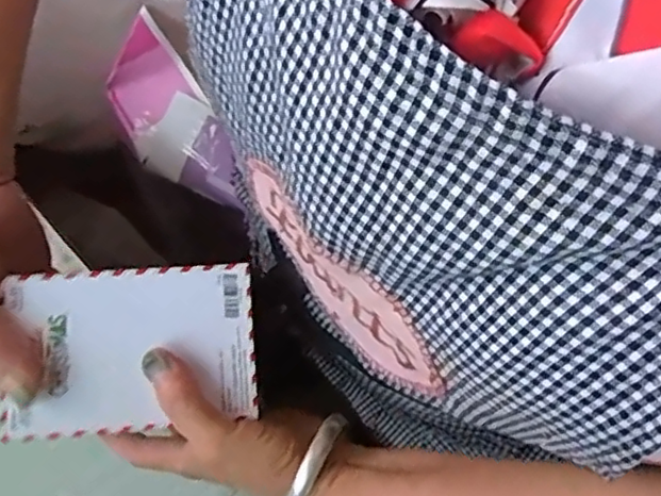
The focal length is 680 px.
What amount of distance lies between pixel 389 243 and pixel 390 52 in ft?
0.193

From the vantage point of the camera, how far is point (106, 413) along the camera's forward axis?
0.340 m

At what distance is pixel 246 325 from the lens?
14.06 inches

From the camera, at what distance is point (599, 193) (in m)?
0.146

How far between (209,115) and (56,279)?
423 millimetres

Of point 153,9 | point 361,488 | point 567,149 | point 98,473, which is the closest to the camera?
point 567,149

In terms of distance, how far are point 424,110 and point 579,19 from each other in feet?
0.123

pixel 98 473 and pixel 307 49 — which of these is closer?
pixel 307 49

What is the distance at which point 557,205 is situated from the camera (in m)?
0.152

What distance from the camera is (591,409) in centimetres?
18.0

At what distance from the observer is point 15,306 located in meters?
0.339

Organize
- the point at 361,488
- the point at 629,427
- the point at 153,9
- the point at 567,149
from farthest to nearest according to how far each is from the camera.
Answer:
the point at 153,9 > the point at 361,488 > the point at 629,427 > the point at 567,149

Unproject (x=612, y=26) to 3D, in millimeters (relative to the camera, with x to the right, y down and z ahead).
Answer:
(59, -46, 141)

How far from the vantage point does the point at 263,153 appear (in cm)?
24.1

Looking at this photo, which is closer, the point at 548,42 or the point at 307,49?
the point at 548,42

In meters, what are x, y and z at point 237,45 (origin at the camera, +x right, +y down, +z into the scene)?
(-0.030, -0.066, 0.221)

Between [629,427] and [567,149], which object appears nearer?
[567,149]

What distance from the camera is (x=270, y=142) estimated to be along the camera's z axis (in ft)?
0.749

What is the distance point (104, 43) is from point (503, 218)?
92.9 centimetres

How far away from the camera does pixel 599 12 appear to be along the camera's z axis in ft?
0.465

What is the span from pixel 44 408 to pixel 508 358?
24.5 centimetres

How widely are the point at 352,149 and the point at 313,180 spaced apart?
25 mm

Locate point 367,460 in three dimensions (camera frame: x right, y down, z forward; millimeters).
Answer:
(19, 109, 348)
